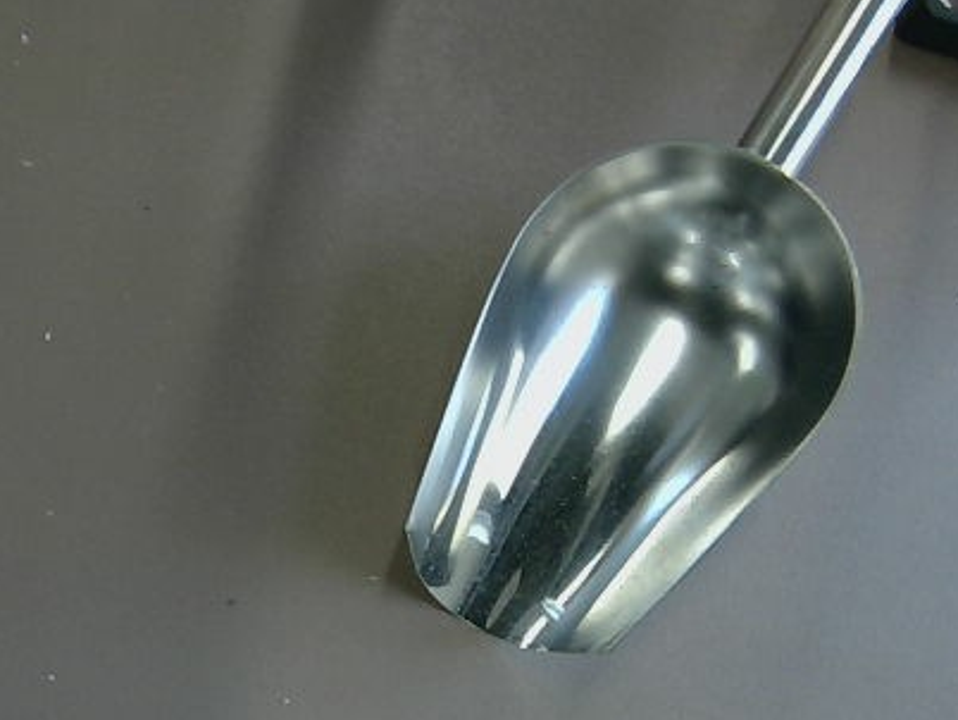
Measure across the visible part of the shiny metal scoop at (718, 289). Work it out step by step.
Physical span ≈ 9.0 cm
Edge pixels: (543, 202), (850, 356)
Span in pixels = √((850 − 543)² + (356 − 202)²) = 343 px
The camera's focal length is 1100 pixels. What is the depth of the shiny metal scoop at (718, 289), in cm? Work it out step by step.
Distance from the camera = focal length × physical span ÷ span in pixels = 1100 × 9.0 ÷ 343 = 28.9 cm
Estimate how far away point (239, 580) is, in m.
0.324
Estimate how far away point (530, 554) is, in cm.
30.9
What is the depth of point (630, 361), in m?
0.308
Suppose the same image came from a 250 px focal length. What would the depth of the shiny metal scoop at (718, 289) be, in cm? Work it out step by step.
Distance from the camera = focal length × physical span ÷ span in pixels = 250 × 9.0 ÷ 343 = 6.6 cm
